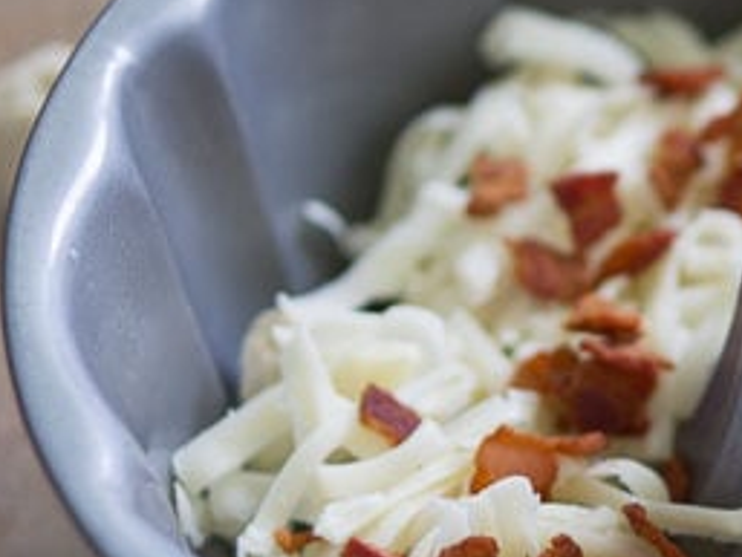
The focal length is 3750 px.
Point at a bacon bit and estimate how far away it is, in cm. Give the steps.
Pixel: (593, 385)
Edge pixels: (512, 376), (651, 391)
Size in the image = √((651 − 512)² + (391 − 376)²) = 140 px
Actual size ≈ 2.0 cm
Depth = focal length × actual size ÷ size in the image = 3750 × 2.0 ÷ 140 = 53.6 cm
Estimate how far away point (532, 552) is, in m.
0.503
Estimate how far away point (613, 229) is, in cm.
55.6
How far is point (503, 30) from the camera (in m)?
0.582
